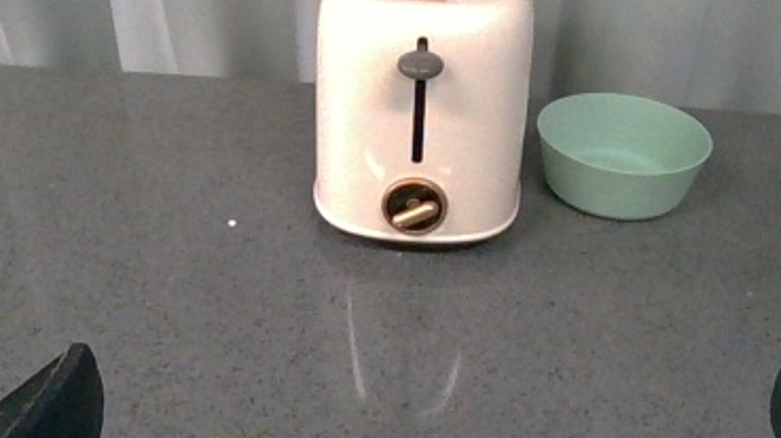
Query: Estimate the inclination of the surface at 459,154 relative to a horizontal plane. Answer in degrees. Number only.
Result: 89
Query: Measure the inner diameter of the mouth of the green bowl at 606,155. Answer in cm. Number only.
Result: 11.4
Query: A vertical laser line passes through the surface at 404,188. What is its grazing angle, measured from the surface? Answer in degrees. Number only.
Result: 7
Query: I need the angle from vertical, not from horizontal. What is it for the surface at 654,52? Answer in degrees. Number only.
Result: 4
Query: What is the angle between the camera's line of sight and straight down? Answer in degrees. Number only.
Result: 58
